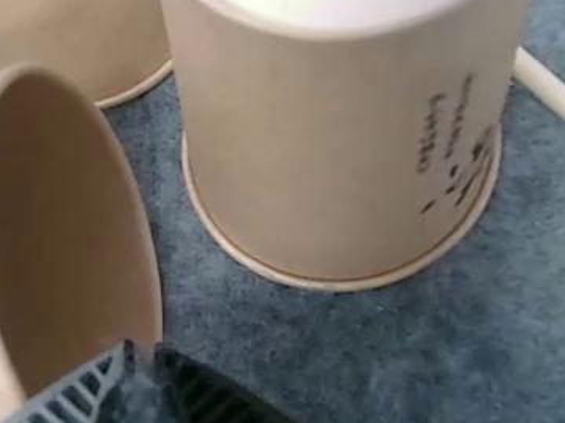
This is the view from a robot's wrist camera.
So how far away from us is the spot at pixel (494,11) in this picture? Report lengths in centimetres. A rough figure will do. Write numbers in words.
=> nine centimetres
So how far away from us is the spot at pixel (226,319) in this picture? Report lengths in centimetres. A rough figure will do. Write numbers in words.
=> fifteen centimetres
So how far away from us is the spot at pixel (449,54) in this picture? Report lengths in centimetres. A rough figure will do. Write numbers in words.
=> nine centimetres
